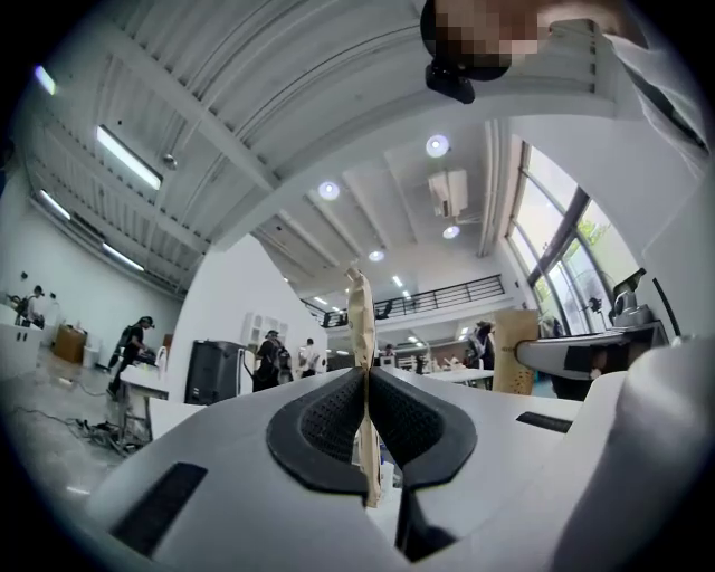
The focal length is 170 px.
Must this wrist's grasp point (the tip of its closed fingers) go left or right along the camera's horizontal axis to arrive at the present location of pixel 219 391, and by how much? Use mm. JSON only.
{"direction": "left", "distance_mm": 1545}

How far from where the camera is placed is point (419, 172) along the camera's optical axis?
4.46 metres

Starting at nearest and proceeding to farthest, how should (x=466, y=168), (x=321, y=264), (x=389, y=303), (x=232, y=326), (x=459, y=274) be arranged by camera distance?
1. (x=232, y=326)
2. (x=466, y=168)
3. (x=459, y=274)
4. (x=389, y=303)
5. (x=321, y=264)

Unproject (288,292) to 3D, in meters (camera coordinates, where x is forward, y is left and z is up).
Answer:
(4.335, 1.993, -0.196)

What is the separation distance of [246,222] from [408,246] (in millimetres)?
6869

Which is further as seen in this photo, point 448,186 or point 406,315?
point 406,315

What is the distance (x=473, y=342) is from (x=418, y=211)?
4.82m

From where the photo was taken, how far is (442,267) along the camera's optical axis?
655.1 centimetres

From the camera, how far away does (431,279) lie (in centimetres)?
657.3

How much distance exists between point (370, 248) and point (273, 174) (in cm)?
651.5

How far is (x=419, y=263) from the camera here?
7042mm

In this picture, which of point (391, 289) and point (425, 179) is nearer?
point (425, 179)

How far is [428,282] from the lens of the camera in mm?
6600

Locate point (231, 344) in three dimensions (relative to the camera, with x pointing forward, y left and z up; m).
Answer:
(1.645, 1.545, -0.706)

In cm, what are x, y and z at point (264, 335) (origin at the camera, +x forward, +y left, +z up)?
(314.0, 204.1, -105.5)

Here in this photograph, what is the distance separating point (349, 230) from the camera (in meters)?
6.89

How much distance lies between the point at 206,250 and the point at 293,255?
5.64 m

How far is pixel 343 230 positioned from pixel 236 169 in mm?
5465

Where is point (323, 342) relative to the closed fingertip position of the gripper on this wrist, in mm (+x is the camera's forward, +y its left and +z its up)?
(5165, 1292, -1824)

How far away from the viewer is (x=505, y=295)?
4989 mm

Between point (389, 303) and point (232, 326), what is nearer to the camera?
point (232, 326)

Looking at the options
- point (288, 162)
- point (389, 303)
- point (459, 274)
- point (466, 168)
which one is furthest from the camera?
point (389, 303)

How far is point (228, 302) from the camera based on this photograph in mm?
2471

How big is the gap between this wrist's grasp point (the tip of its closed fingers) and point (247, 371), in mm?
2375

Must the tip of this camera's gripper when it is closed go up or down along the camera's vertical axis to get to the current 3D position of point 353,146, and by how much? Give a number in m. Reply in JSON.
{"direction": "up", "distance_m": 1.161}

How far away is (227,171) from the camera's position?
4.439 ft

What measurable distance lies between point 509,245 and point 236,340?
7.87 meters
